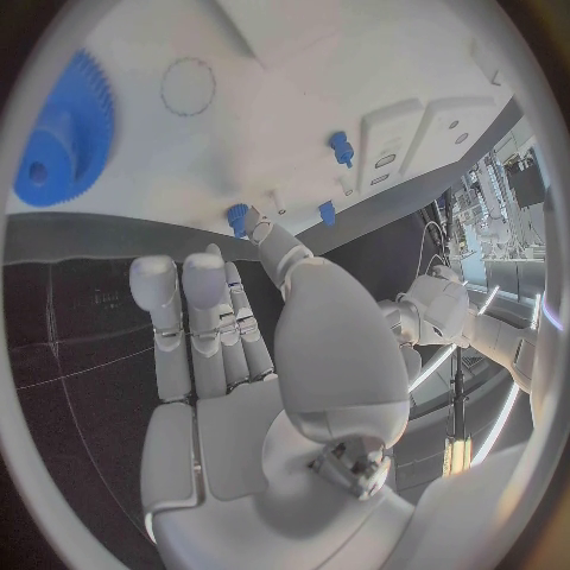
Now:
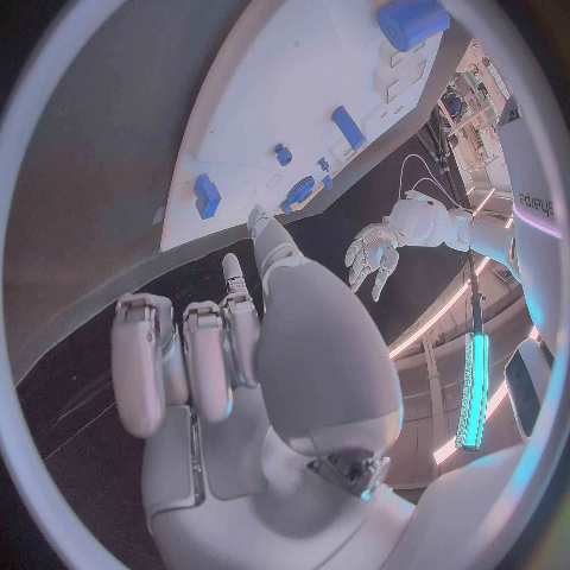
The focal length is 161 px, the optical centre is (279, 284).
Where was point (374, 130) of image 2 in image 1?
[425, 151]
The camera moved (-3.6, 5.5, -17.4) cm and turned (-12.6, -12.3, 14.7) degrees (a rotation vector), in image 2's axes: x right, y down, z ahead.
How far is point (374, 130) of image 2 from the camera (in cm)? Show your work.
Same point in image 1: (425, 151)
Lens distortion: too large to triangulate
Depth by eye ≈ 22.0 cm
